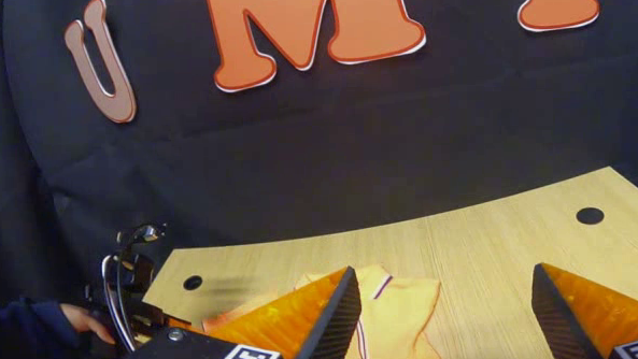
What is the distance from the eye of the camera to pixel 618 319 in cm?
7.3

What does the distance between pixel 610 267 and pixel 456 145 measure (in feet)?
1.194

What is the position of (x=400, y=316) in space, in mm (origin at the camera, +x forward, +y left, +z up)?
(494, -108, -245)

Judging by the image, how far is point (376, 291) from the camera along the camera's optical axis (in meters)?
0.559

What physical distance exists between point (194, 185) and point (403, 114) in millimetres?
473

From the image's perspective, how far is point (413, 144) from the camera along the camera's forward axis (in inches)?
23.15

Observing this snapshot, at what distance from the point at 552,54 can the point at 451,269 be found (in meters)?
0.453

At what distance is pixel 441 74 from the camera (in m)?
0.490

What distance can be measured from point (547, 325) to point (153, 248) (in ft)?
3.174

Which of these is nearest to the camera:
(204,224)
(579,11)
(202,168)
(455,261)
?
(579,11)

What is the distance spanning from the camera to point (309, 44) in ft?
1.593

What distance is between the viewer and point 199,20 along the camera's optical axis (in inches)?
19.11

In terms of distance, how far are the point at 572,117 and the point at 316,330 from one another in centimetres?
63.4

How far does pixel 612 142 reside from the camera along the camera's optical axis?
0.526 meters

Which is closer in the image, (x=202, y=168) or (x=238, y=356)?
(x=238, y=356)

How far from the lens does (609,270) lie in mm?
378

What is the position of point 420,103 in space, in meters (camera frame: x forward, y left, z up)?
(0.531, -0.162, 0.139)

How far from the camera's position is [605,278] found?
370 millimetres

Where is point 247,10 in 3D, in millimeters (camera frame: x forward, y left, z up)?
(462, 126, 274)

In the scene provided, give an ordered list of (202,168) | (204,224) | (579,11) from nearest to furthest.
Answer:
(579,11)
(202,168)
(204,224)

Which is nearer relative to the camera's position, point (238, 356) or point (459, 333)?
point (238, 356)

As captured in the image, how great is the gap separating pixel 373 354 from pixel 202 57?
57.2cm
